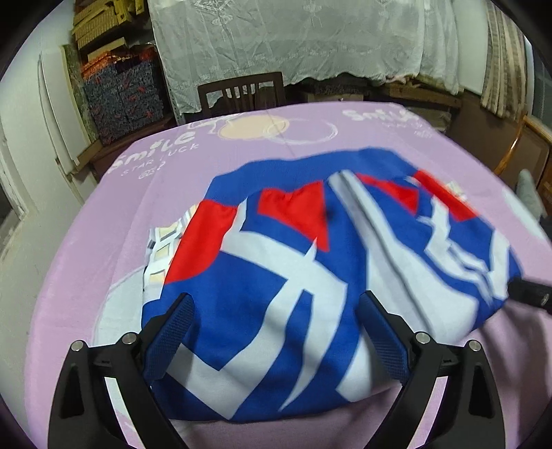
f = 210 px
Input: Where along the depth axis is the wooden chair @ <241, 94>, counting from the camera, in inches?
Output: About 27.9 in.
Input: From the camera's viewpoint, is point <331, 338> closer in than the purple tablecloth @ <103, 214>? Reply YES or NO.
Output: YES
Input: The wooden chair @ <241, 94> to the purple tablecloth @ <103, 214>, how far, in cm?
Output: About 71.4 cm apart.
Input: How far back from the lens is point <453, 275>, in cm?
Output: I'd say 10.8 cm.
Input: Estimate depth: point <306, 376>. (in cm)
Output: Point <306, 376> sits about 9.2 cm away.
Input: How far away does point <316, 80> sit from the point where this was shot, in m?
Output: The depth is 0.873 m.
